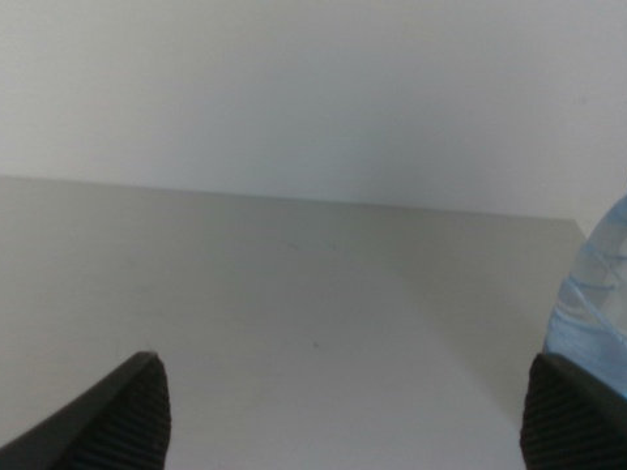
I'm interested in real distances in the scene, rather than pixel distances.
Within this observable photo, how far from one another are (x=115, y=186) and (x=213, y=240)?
14.9cm

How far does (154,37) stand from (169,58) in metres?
0.02

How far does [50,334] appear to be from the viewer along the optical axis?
383mm

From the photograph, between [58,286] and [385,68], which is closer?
[58,286]

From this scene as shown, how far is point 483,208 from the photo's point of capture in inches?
22.71

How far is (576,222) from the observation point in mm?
578

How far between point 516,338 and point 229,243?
24.0cm

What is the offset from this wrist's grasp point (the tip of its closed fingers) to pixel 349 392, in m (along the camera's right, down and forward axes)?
(0.014, 0.062, 0.233)

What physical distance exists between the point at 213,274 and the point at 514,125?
0.30m

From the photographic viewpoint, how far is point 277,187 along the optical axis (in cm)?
58.1

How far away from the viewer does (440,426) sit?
332 mm

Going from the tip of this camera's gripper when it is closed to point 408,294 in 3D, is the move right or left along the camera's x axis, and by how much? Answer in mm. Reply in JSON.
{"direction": "right", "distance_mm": 64}

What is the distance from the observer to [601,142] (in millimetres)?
533

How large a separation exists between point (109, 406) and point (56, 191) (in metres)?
0.53

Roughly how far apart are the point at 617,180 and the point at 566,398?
518mm

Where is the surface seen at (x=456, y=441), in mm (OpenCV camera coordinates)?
(78, 113, 322)

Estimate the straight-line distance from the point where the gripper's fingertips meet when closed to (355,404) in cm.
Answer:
23.5

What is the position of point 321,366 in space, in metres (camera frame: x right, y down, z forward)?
(0.005, 0.083, 0.372)

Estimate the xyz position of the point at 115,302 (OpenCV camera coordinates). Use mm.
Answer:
(-139, 47, 419)

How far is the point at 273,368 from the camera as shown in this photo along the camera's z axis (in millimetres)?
367

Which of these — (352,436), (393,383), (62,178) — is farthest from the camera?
(62,178)

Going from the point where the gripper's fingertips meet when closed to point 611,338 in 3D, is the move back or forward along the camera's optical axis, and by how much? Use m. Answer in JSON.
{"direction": "forward", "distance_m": 0.150}

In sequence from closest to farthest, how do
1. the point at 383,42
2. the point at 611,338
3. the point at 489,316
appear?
1. the point at 611,338
2. the point at 489,316
3. the point at 383,42

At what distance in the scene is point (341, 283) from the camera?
0.46m

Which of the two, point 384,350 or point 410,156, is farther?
point 410,156

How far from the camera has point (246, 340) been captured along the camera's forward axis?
0.39 m

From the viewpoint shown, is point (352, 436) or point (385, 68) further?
point (385, 68)
